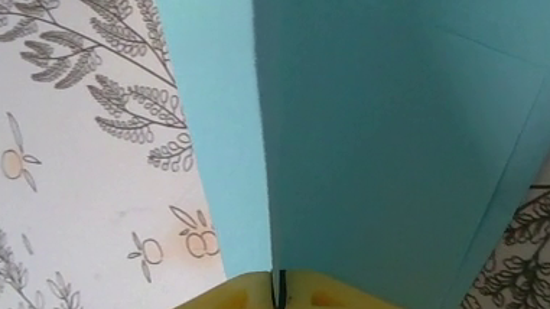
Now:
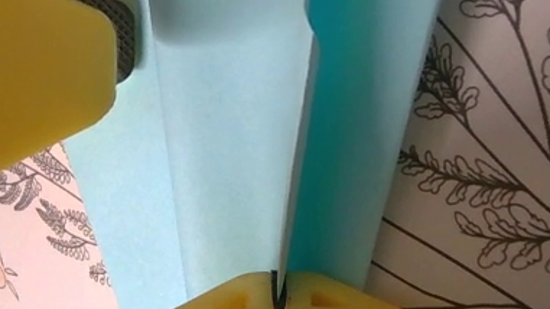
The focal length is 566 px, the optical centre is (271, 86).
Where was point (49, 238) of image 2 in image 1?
[99, 120]
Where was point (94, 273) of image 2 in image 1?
[155, 157]
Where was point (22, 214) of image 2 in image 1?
[65, 92]
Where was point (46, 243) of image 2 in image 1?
[93, 125]
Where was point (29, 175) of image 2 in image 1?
[87, 47]
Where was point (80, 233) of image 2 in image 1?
[145, 112]
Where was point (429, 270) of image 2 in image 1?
out of view
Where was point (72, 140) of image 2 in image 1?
[164, 5]
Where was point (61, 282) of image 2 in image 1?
[104, 169]
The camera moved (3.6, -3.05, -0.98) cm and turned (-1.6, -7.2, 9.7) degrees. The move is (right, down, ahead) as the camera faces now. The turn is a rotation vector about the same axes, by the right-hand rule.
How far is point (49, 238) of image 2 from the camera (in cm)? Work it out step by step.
In image 1: (99, 120)
Lens distortion: small
Corrected for the turn = (99, 120) rotated by (1.6, 7.2, -9.7) degrees = (181, 125)
Disparity in x = 181 − 49 = 132 px
Pixels from centre = 181 − 271 = -90 px
Depth = (focal length × move right − pixels from centre × move ahead) ÷ disparity = (566 × 3.6 − (-90) × (-0.98)) ÷ 132 = (2037.6 − 88.2) ÷ 132 = 1949.4 ÷ 132 = 14.8 cm
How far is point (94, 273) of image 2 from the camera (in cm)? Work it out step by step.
In image 1: (155, 157)
Lens distortion: small
Corrected for the turn = (155, 157) rotated by (1.6, 7.2, -9.7) degrees = (240, 152)
Disparity in x = 240 − 94 = 146 px
Pixels from centre = 240 − 271 = -31 px
Depth = (focal length × move right − pixels from centre × move ahead) ÷ disparity = (566 × 3.6 − (-31) × (-0.98)) ÷ 146 = (2037.6 − 30.38) ÷ 146 = 2007.22 ÷ 146 = 13.7 cm
